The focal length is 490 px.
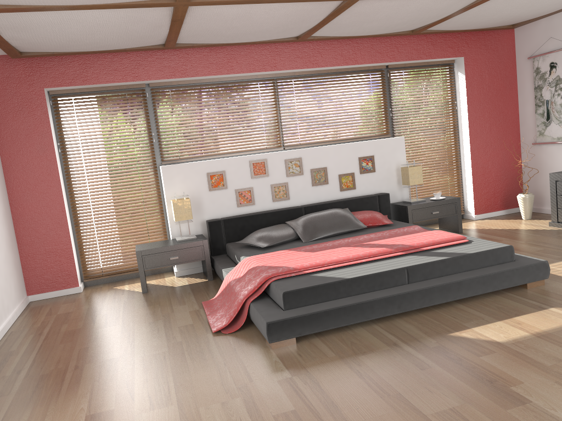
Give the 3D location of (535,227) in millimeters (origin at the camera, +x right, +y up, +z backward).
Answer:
(2919, -192, -5572)

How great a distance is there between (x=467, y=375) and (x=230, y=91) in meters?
4.08

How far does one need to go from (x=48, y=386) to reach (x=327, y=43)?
14.7 feet

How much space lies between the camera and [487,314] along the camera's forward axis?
3.20 meters

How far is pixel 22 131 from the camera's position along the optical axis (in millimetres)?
4806

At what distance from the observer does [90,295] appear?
4925 millimetres

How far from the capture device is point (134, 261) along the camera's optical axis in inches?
212

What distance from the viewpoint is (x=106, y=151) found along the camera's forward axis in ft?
17.1

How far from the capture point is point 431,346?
284cm

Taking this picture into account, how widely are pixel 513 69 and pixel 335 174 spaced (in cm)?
289

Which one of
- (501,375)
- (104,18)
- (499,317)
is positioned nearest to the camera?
(501,375)

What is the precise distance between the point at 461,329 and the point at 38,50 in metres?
4.20

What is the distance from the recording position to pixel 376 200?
18.6 feet

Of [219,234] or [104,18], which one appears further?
[219,234]

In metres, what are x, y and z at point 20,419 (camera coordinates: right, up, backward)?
(-1.37, -1.10, -2.55)

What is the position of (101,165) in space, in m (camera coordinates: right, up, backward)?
(-1.92, 0.48, -5.20)

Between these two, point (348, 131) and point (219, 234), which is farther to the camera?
point (348, 131)

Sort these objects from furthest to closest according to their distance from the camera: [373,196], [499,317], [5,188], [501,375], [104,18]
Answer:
[373,196]
[5,188]
[104,18]
[499,317]
[501,375]

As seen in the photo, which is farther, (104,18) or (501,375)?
(104,18)

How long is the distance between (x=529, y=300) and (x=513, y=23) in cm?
391

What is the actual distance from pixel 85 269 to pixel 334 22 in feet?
11.9

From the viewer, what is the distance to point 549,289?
11.6 feet

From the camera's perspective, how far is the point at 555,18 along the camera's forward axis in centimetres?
572
